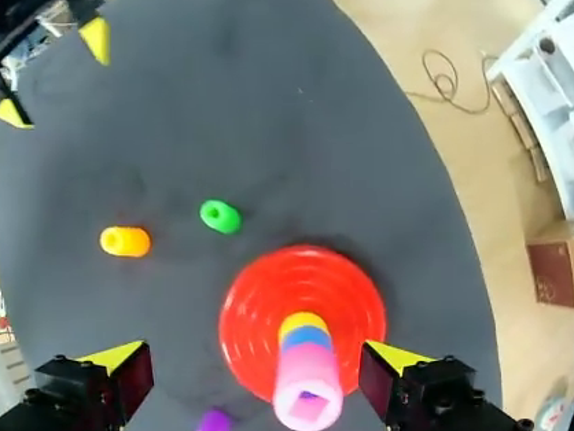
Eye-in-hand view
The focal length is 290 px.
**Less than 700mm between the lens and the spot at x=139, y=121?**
yes

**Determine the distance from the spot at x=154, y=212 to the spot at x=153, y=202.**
11mm

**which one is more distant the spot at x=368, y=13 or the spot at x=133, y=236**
the spot at x=368, y=13

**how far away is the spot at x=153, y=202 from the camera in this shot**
306mm

